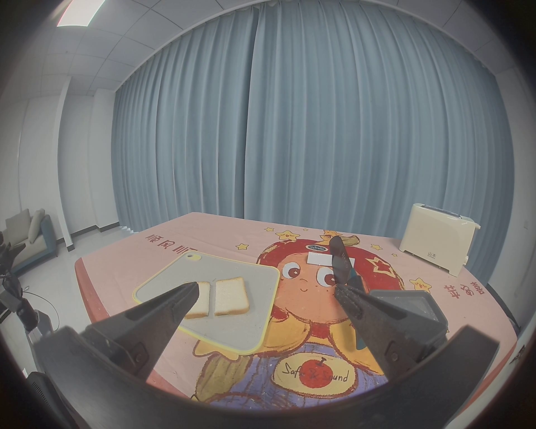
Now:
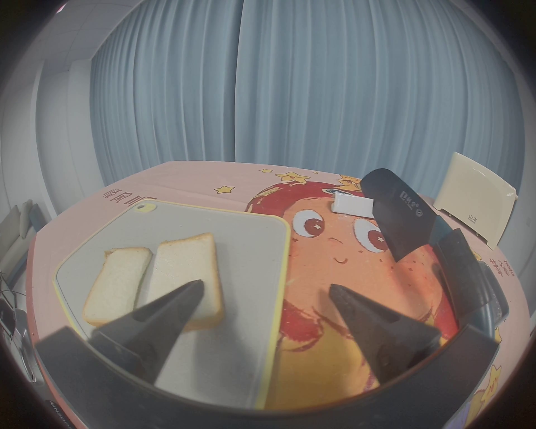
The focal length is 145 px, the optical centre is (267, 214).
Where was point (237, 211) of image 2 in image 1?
[252, 263]
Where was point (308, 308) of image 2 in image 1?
[283, 308]
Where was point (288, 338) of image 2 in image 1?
[274, 317]
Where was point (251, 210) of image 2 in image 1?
[260, 263]
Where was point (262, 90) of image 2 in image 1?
[267, 151]
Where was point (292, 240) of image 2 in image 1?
[280, 279]
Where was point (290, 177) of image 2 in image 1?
[286, 235]
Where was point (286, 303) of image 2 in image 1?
[274, 305]
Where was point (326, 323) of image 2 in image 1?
[290, 314]
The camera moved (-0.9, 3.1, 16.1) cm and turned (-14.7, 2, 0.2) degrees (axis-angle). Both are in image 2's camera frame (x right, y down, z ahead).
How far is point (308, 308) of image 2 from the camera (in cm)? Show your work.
Same point in image 1: (283, 308)
Lens distortion: too large to triangulate
Depth ≈ 8.7 cm
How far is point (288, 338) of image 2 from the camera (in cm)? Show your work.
Same point in image 1: (274, 317)
Lens distortion: too large to triangulate
Depth ≈ 7.0 cm
